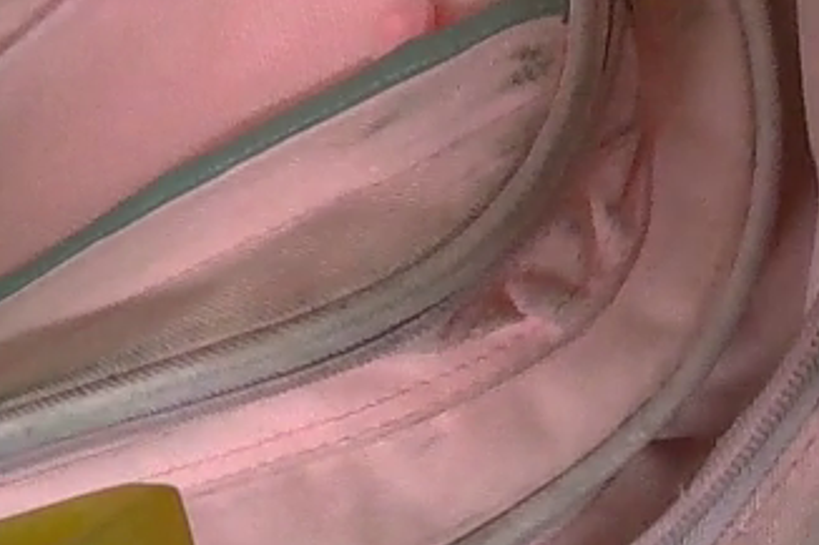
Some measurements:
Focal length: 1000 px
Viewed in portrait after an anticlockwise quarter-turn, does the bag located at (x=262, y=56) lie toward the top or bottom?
bottom
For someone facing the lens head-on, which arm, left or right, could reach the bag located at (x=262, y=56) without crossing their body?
right
